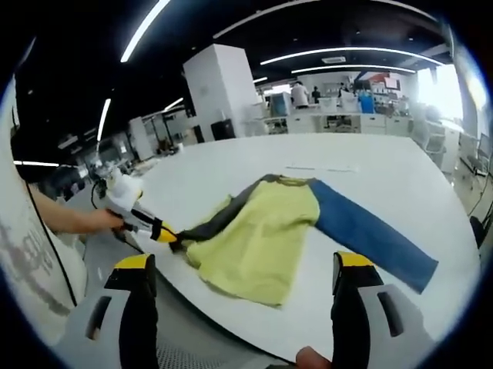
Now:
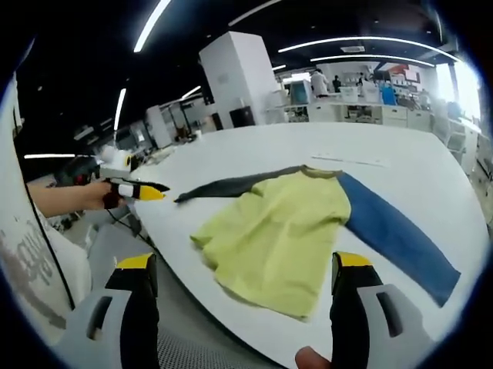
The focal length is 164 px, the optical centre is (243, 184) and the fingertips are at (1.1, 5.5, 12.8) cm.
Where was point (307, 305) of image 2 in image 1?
[281, 294]
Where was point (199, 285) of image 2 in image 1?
[184, 281]
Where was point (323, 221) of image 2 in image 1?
[293, 223]
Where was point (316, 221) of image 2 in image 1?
[287, 222]
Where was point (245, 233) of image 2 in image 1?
[223, 234]
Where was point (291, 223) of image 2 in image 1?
[264, 225]
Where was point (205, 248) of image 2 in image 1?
[189, 250]
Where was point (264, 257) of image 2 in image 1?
[241, 254]
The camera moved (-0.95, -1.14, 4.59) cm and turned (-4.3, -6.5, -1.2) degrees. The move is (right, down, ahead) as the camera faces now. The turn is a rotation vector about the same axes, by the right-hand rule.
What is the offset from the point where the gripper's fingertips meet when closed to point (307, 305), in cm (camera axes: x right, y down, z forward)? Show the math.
Match in image 1: (281, 294)
Lens distortion: too large to triangulate
Depth ≈ 17.2 cm
Right of the camera ≈ 9.3 cm
Down from the camera ≈ 17.4 cm
Offset = (right, down, depth) − fingertips = (9.3, 17.4, 17.2) − (1.1, 5.5, 12.8) = (8.2, 11.9, 4.4) cm
Between the fingers? no
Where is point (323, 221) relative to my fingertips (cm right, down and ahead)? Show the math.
Match in image 1: (293, 223)
Lens distortion: too large to triangulate
Depth ≈ 29.1 cm
Right of the camera ≈ 15.9 cm
Down from the camera ≈ 7.3 cm
Offset = (right, down, depth) − fingertips = (15.9, 7.3, 29.1) − (1.1, 5.5, 12.8) = (14.8, 1.8, 16.3) cm
Between the fingers? no
